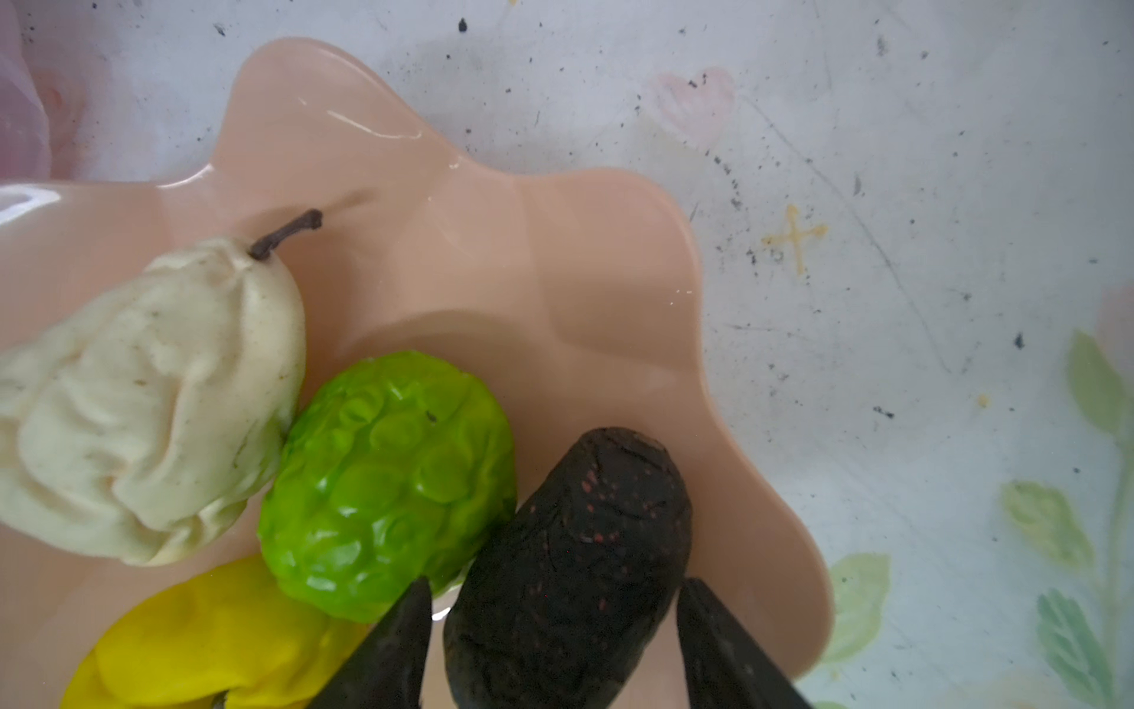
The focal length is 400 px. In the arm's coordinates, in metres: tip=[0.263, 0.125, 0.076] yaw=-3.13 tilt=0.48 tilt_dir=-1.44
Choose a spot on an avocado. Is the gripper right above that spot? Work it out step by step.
Avocado: pixel (570, 539)
Spot straight below the gripper: (550, 603)
Gap right in the image ≈ 0.005 m
Gap up in the image ≈ 0.014 m
Image right, in the arm's axes = (cos(yaw), sin(yaw)) = (cos(-3.13), sin(-3.13)) = (-1.000, -0.012)
Image up, in the arm's axes = (-sin(yaw), cos(yaw)) = (0.012, -1.000)
Move = gap right × image right + gap up × image up = 0.005 × (-1.000, -0.012) + 0.014 × (0.012, -1.000) = (-0.005, -0.014) m
Goal = tip + move = (0.263, 0.125) + (-0.005, -0.014) = (0.258, 0.111) m
Length of the move = √((-0.005)² + (-0.014)²) = 0.015 m
Lined up (within 0.02 m)? 0.015 < 0.02, so yes
